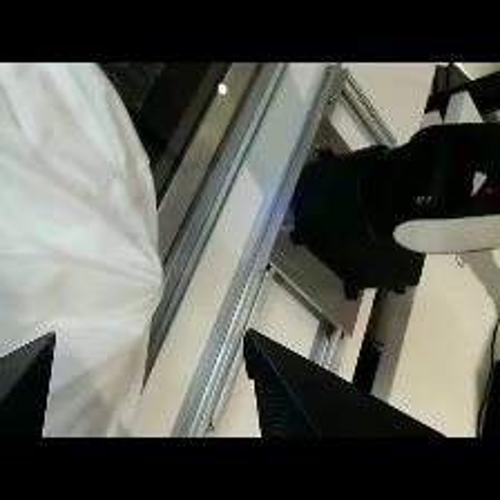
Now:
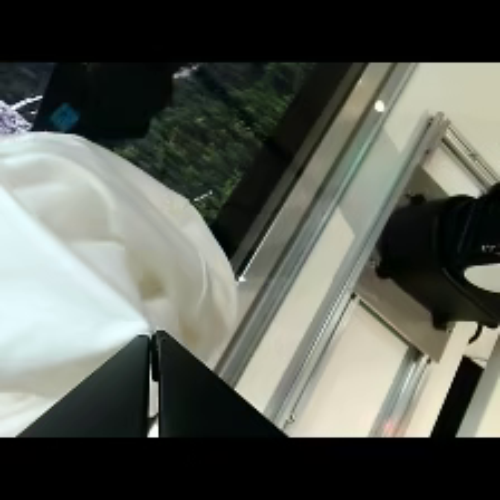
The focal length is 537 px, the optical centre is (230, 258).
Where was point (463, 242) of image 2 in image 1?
[393, 195]
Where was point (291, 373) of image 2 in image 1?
[205, 366]
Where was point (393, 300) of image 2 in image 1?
[307, 269]
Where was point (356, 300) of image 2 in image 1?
[271, 271]
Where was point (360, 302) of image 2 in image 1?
[275, 274]
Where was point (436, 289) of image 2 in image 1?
[356, 252]
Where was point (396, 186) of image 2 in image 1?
[302, 138]
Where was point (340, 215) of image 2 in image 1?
[247, 171]
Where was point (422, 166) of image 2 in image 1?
[327, 117]
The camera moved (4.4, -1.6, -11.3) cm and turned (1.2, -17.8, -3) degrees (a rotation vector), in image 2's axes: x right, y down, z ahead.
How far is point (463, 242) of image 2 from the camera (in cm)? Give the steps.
Same point in image 1: (393, 195)
Lens distortion: small
Without the rotation = (393, 195) rotated by (-1.2, 17.8, 3) degrees = (604, 212)
Parallax in x = 604 − 463 = 141 px
Pixels from centre = 604 − 230 = 374 px
Depth = (focal length × move right − pixels from centre × move ahead) / parallax = (537 × 4.4 − 374 × (-11.3)) / 141 = (2362.8 − (-4226.2)) / 141 = 6589 / 141 = 46.7 cm
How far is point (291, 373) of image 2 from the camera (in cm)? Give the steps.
Same point in image 1: (205, 366)
Lens distortion: small
Without the rotation = (205, 366) rotated by (-1.2, 17.8, 3) degrees = (369, 385)
Parallax in x = 369 − 291 = 78 px
Pixels from centre = 369 − 230 = 139 px
Depth = (focal length × move right − pixels from centre × move ahead) / parallax = (537 × 4.4 − 139 × (-11.3)) / 78 = (2362.8 − (-1570.7)) / 78 = 3933.5 / 78 = 50.4 cm
